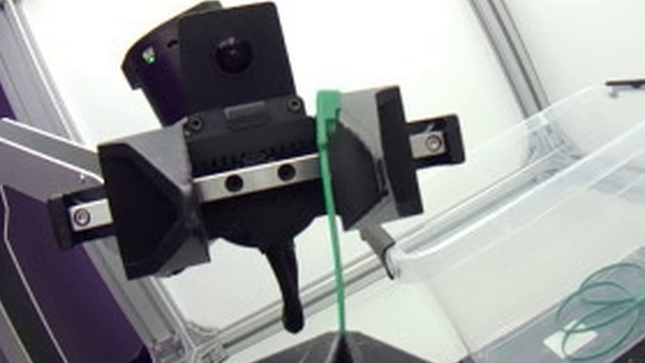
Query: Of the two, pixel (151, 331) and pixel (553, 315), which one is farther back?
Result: Pixel (151, 331)
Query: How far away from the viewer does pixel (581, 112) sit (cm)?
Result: 48.5 cm
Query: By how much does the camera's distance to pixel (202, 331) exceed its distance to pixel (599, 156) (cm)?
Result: 53.3 cm
